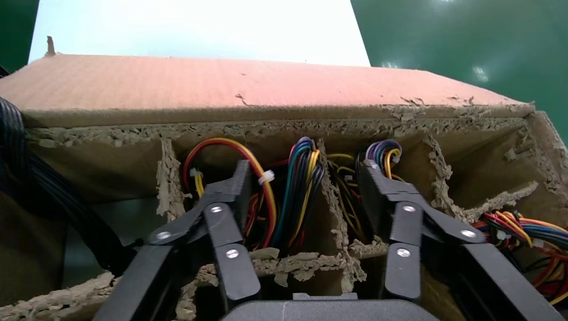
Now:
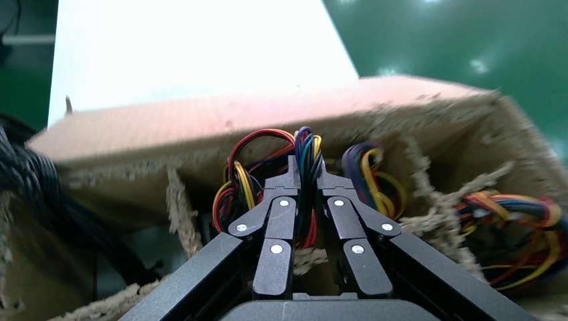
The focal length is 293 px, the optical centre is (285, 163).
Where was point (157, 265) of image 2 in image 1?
[137, 244]
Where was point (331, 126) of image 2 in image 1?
[356, 116]
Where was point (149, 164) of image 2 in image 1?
[140, 130]
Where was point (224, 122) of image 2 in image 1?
[234, 93]
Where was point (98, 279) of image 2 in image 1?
[67, 251]
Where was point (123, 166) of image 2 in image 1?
[109, 129]
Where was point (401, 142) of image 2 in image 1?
[426, 145]
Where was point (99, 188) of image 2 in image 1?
[76, 150]
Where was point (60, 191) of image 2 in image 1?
[26, 149]
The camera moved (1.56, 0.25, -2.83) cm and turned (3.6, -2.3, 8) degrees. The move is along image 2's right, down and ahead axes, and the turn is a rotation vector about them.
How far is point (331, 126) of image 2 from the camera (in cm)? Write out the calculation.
Same point in image 1: (356, 116)
Lens distortion: small
Without the rotation = (356, 116) rotated by (-3.6, 2.3, -8) degrees = (362, 124)
Shift in x = 362 − 331 = 31 px
Pixels from centre = 362 − 285 = 77 px
Depth = (focal length × move right − pixels from centre × move ahead) ÷ shift = (293 × 1.56 − 77 × (-2.83)) ÷ 31 = (457.08 − (-217.91)) ÷ 31 = 674.99 ÷ 31 = 21.8 cm
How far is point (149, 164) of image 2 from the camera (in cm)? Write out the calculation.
Same point in image 1: (140, 130)
Lens distortion: small
Without the rotation = (140, 130) rotated by (-3.6, 2.3, -8) degrees = (153, 168)
Shift in x = 153 − 149 = 4 px, too small to triangulate
Estimated depth ≈ 19.3 cm
